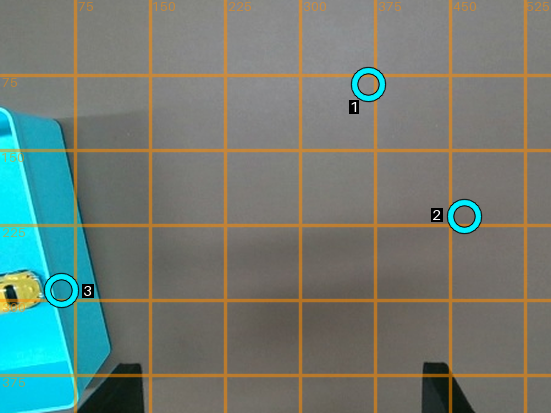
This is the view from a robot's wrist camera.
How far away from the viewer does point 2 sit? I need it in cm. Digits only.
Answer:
55.5
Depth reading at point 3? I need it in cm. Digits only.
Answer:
52.2
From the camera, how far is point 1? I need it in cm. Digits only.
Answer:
53.8
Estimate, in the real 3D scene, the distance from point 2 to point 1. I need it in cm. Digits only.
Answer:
19.6
